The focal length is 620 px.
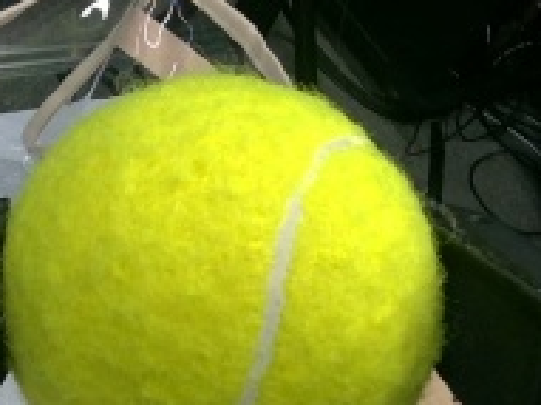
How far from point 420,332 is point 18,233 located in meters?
0.054

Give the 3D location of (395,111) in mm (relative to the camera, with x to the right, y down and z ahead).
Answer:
(314, -235, 1681)

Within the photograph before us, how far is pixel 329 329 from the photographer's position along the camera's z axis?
7.2 centimetres

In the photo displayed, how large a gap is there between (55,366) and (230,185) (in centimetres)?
3.2

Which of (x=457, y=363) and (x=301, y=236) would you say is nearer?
(x=301, y=236)

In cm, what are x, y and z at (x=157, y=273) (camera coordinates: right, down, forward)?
(-1.3, 0.8, 6.9)

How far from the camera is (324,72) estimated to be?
169.4 centimetres

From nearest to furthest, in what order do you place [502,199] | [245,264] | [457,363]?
[245,264]
[457,363]
[502,199]

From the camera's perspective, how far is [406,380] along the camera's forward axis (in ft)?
0.266

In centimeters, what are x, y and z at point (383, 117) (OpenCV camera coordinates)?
(28.6, -22.2, 168.7)

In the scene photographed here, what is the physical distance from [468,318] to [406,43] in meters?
1.618

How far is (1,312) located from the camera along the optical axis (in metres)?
0.082

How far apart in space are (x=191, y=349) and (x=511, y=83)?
193.0cm

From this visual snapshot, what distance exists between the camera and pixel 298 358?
0.071 m

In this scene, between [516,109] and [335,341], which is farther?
[516,109]

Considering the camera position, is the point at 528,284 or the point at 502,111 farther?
the point at 502,111

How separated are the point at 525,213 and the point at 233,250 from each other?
172.5cm

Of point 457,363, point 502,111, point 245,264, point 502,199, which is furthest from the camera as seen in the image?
point 502,111

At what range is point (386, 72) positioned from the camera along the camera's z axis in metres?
1.688

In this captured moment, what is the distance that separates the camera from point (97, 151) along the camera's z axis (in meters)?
0.076

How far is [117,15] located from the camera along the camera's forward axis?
1.174 feet

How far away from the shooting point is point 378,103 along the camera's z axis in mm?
1686
